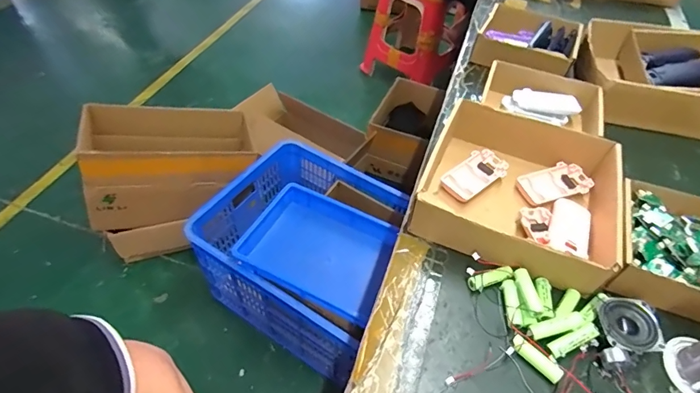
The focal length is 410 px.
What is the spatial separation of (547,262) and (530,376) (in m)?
0.113

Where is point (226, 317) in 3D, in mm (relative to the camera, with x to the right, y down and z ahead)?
(-329, 323, 1089)

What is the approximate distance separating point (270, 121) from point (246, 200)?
0.365 metres

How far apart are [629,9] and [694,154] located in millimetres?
466

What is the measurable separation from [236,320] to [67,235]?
56.4cm

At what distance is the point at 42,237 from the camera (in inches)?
45.32

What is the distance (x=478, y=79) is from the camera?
699 millimetres

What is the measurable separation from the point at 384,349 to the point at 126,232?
91.6cm

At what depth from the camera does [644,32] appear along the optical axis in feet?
2.242

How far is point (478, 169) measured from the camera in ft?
1.767

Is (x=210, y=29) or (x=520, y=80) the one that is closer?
(x=520, y=80)

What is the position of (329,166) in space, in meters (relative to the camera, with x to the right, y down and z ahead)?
(-0.058, -0.083, 1.134)

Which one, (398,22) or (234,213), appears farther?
(398,22)

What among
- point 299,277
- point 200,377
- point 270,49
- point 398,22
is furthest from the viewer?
point 270,49

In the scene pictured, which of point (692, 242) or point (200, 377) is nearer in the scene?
point (692, 242)

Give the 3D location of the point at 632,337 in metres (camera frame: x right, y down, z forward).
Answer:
(0.270, 0.135, 0.390)

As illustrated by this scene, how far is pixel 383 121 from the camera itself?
56.00 inches

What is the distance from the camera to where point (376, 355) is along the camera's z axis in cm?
39.0

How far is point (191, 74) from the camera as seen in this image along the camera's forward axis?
172.6cm

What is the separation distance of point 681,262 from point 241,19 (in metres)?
2.034

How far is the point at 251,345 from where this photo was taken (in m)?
1.043

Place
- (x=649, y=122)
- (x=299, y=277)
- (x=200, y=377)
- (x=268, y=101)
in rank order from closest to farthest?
(x=649, y=122), (x=299, y=277), (x=200, y=377), (x=268, y=101)

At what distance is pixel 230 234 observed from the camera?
3.556 ft
